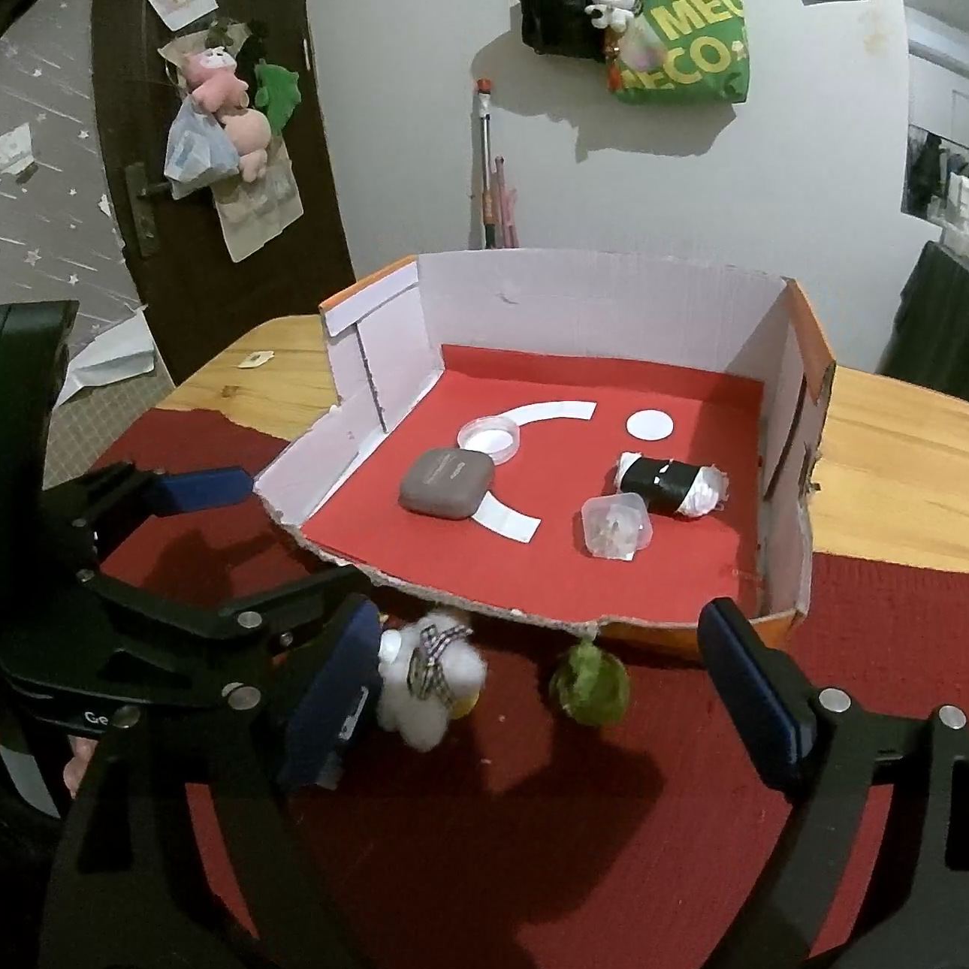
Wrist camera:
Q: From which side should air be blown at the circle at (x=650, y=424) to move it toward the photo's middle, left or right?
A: right
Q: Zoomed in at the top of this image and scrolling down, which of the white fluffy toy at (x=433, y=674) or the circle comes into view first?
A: the circle
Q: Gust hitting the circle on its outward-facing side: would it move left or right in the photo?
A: left
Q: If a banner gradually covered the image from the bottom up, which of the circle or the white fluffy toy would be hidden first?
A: the white fluffy toy
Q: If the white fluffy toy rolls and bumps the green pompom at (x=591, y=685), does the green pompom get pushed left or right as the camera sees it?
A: right
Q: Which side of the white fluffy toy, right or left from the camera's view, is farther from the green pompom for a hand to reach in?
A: left
